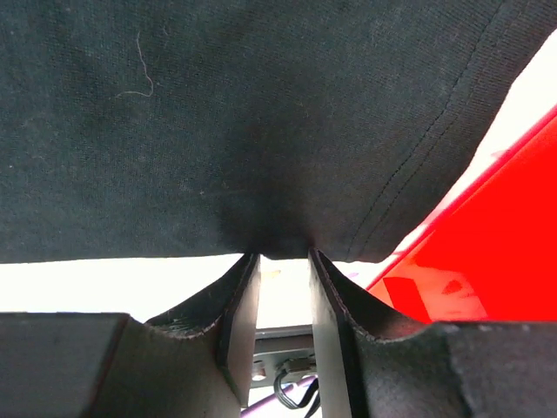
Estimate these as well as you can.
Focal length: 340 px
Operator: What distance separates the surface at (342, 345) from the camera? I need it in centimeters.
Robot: 6.2cm
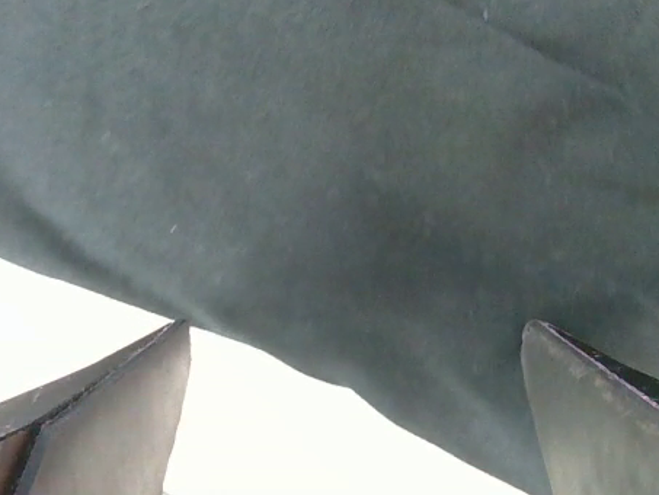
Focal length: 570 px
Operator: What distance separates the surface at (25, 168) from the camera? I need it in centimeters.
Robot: 17.1cm
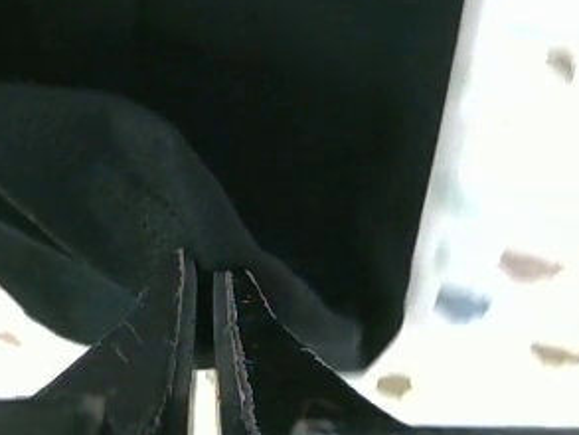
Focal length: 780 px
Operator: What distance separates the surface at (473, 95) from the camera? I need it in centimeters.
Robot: 23.9cm
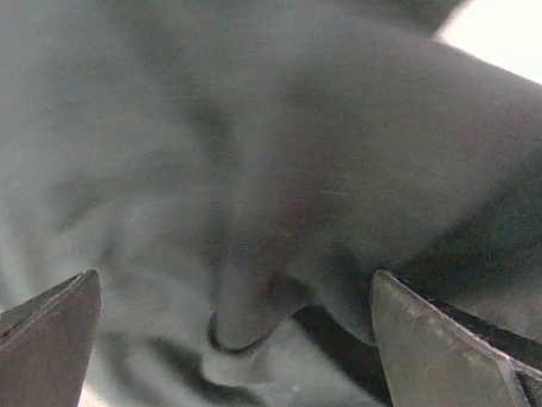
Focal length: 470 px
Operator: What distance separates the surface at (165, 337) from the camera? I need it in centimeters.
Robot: 17.4cm
